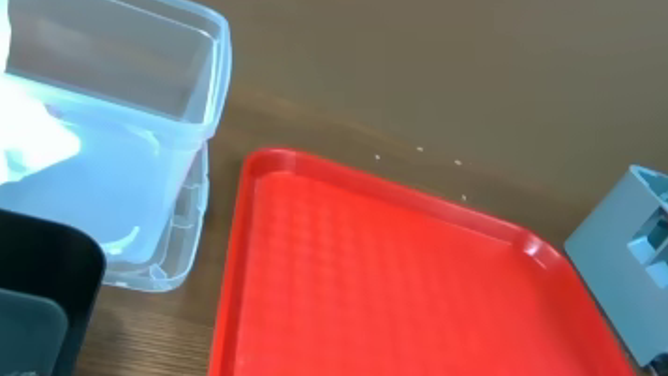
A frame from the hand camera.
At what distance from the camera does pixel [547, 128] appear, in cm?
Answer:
It's 66.5 cm away.
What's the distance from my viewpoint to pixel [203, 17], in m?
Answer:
Maybe 0.407 m.
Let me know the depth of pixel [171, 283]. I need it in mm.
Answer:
Roughly 342 mm from the viewpoint.
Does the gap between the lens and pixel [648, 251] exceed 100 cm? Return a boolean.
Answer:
False
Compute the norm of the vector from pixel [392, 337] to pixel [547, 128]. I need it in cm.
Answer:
That's roughly 38.3 cm.
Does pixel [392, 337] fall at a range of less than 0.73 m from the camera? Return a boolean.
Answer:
True
